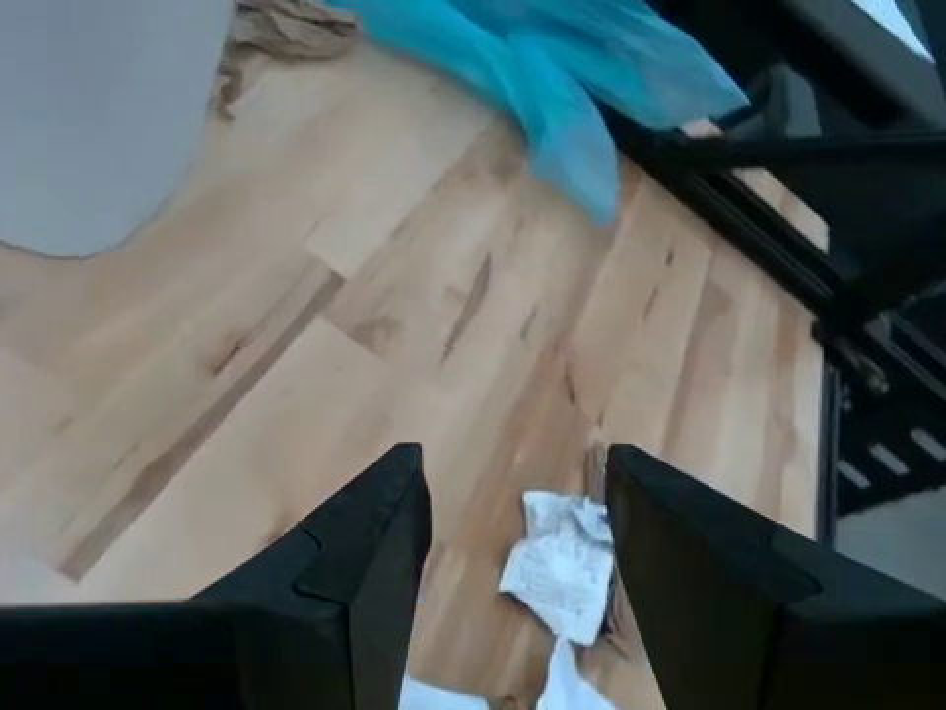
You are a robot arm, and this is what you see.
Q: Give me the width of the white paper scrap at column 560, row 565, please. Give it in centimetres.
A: 5.3 centimetres.
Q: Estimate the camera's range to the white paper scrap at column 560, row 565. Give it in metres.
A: 0.320 metres.
